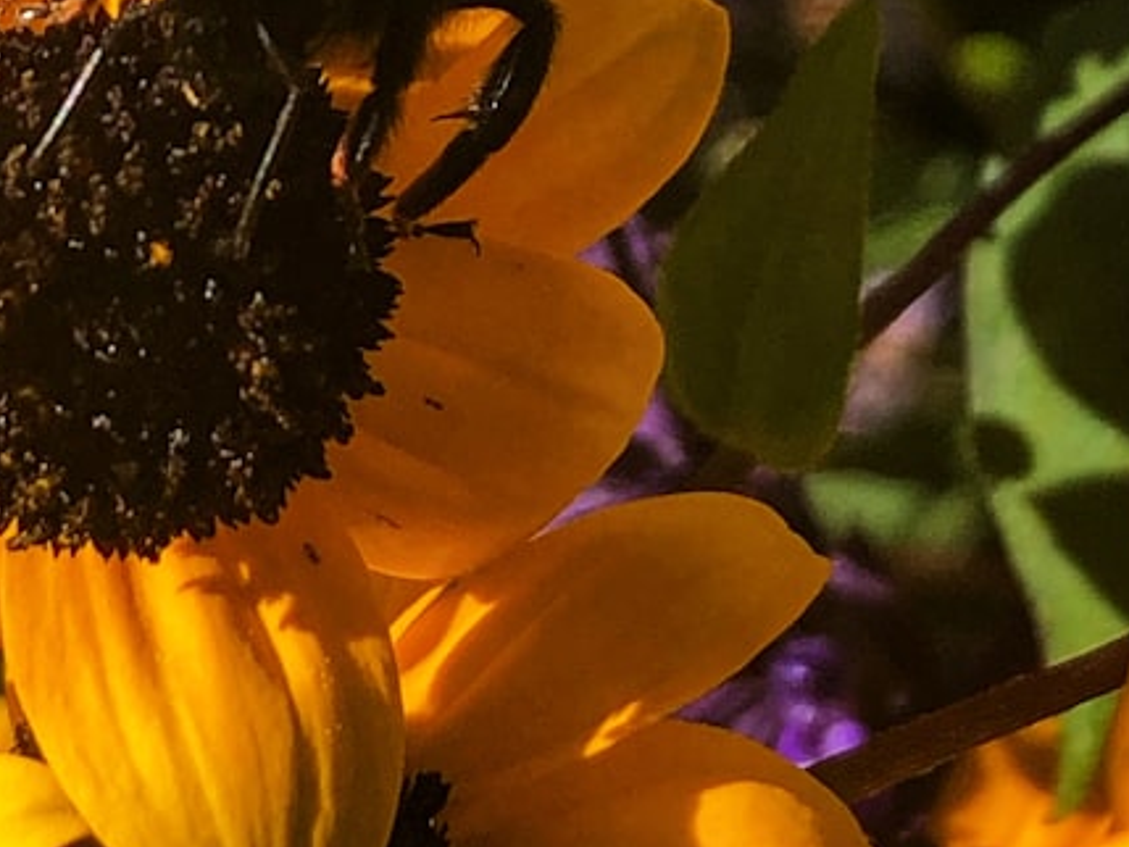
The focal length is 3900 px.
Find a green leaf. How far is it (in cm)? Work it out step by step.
Position in the image: (777, 264)
Edges: (735, 443), (846, 11)
Span in the image = sqrt((846 - 735)**2 + (443 - 11)**2) = 446 px
Real span ~ 1.1 cm
Distance from the camera = focal length * real span / span in the image = 3900 * 1.1 / 446 = 9.6 cm
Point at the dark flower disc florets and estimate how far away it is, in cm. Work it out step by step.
Position in the image: (117, 282)
Edges: (117, 19), (117, 556)
Span in the image = 556 - 19 = 537 px
Real span ~ 1.3 cm
Distance from the camera = focal length * real span / span in the image = 3900 * 1.3 / 537 = 9.4 cm
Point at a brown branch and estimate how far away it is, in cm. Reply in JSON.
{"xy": [975, 722], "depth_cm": 9.8}
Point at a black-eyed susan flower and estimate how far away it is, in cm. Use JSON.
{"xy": [103, 201], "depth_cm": 9.4}
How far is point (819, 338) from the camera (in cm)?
9.8
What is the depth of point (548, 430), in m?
0.098
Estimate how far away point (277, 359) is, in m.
0.095
